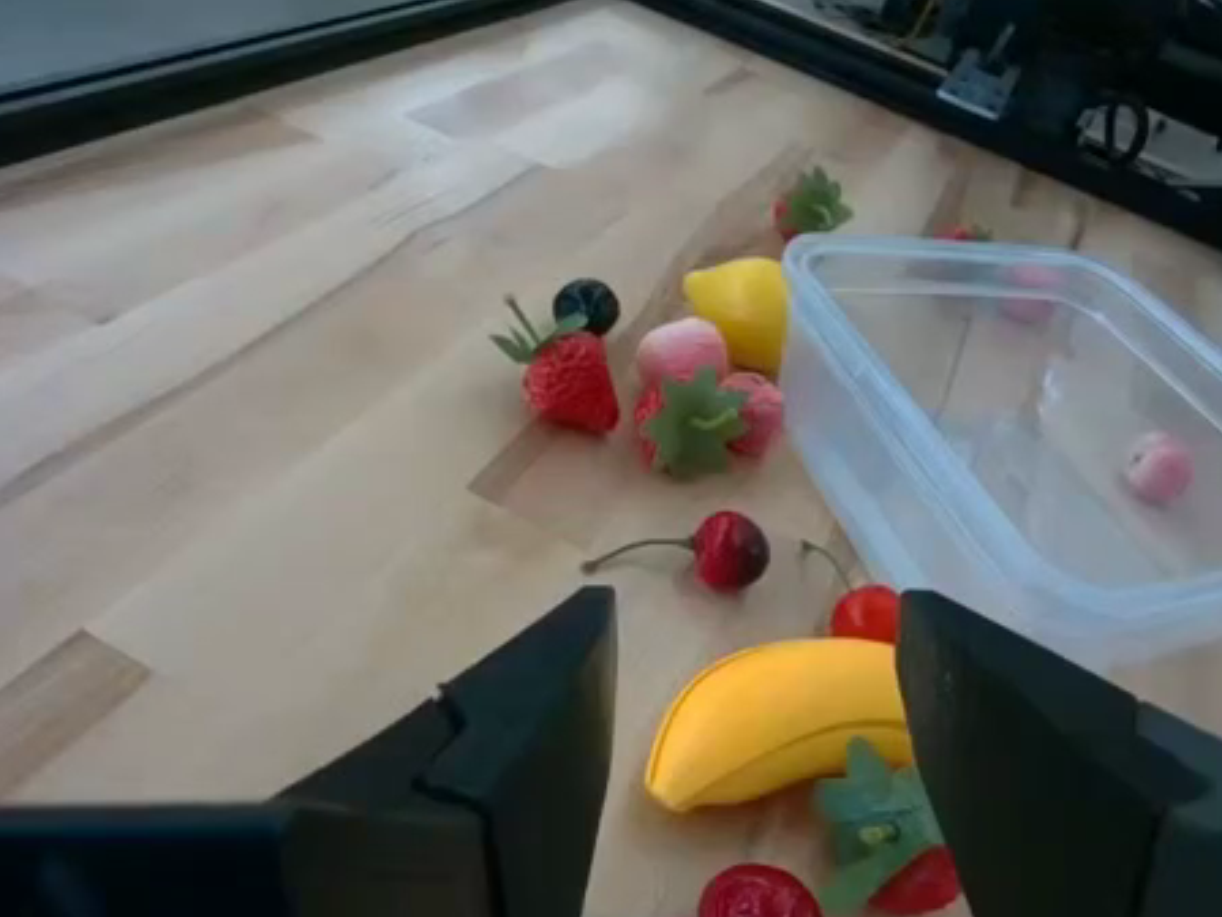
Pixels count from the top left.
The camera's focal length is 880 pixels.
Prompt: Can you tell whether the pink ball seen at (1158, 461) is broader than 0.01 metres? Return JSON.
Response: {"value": true}

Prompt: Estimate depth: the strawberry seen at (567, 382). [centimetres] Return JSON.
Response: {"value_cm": 27.5}

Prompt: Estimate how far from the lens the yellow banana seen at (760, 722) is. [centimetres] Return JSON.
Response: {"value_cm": 20.2}

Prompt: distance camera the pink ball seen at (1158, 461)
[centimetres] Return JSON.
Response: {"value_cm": 32.3}

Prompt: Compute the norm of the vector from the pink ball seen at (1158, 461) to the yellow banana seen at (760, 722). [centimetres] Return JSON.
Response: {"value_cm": 20.8}

